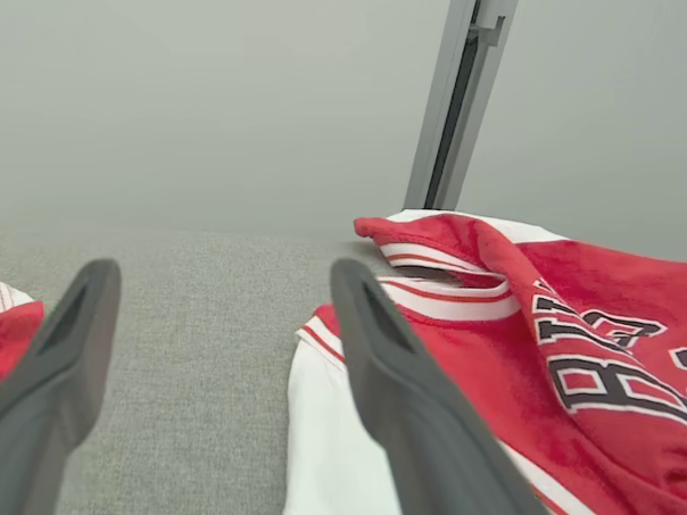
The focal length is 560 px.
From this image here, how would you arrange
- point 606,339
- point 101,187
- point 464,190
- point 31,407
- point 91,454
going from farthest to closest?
1. point 464,190
2. point 101,187
3. point 606,339
4. point 91,454
5. point 31,407

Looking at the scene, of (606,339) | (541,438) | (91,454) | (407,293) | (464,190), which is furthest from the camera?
(464,190)

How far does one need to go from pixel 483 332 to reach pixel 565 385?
0.072m

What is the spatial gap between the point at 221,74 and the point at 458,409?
26.31 inches

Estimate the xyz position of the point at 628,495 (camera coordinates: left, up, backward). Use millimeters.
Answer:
(-106, -89, -223)

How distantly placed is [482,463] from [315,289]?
0.303 meters

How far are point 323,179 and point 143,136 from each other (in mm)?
244

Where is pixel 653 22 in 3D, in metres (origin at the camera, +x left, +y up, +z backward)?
(-0.370, 0.284, -0.744)

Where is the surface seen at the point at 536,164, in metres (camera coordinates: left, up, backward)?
(-0.256, 0.125, -0.809)

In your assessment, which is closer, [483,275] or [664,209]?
[483,275]

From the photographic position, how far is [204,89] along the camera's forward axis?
68.2 centimetres

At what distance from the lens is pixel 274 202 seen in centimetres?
76.5

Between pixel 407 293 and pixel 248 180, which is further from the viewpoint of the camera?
pixel 248 180

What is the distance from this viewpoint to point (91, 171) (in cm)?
70.2

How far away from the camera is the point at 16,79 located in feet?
2.087

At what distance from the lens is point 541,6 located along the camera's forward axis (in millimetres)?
715

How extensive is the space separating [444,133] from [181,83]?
35.6cm

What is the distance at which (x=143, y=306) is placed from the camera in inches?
12.56

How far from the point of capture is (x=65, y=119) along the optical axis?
669 millimetres

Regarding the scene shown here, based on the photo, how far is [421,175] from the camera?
0.786 meters

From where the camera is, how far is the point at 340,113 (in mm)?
725

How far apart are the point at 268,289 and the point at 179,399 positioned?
0.119 m

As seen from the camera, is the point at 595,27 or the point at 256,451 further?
the point at 595,27
